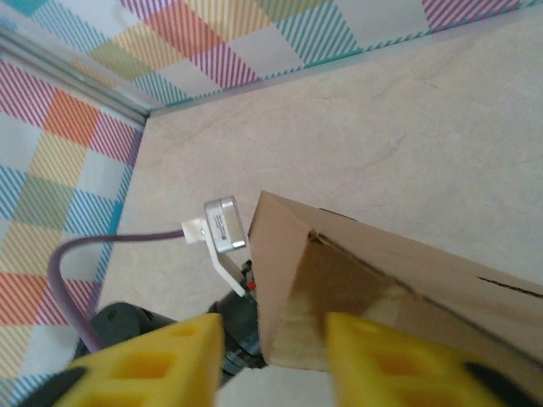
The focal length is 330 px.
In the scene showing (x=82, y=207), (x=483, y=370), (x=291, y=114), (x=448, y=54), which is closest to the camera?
(x=483, y=370)

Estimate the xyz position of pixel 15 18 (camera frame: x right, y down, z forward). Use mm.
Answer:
(-397, -294, 523)

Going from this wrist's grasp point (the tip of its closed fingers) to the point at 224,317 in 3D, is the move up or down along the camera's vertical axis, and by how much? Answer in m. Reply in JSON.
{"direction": "down", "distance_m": 0.054}

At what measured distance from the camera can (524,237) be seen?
0.286 meters

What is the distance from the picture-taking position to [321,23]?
16.72 inches

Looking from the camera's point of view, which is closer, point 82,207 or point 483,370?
point 483,370

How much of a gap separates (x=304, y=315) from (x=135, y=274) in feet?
1.853

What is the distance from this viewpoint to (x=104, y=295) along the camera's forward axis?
0.627 m

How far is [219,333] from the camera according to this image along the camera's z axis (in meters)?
0.095

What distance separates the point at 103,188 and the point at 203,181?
0.288 m

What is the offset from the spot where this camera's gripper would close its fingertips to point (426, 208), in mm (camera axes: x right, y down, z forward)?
(161, -31, 247)

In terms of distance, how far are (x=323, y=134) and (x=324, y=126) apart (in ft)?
0.037

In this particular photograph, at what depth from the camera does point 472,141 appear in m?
0.332

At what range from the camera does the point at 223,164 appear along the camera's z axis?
53.7cm

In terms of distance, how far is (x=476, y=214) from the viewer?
31.2 cm

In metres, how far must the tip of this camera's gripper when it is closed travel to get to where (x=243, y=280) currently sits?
0.179

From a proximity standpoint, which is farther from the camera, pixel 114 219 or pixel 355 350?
pixel 114 219

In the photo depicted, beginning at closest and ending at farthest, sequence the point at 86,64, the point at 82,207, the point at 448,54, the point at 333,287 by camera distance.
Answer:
the point at 333,287 < the point at 448,54 < the point at 86,64 < the point at 82,207

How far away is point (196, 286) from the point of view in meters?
0.495

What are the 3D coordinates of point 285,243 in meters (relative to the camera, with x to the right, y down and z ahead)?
(0.006, 0.013, 0.112)

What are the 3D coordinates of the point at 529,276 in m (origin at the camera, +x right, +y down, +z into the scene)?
(0.219, 0.061, 0.277)

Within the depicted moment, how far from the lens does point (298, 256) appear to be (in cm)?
9.1

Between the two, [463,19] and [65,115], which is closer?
[463,19]

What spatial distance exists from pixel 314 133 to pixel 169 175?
0.982 ft

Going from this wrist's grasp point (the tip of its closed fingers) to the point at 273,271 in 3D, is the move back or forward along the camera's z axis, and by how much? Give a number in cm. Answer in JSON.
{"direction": "forward", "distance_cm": 2.3}

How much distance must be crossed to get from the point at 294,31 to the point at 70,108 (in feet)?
1.559

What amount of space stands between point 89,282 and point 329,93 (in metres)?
0.594
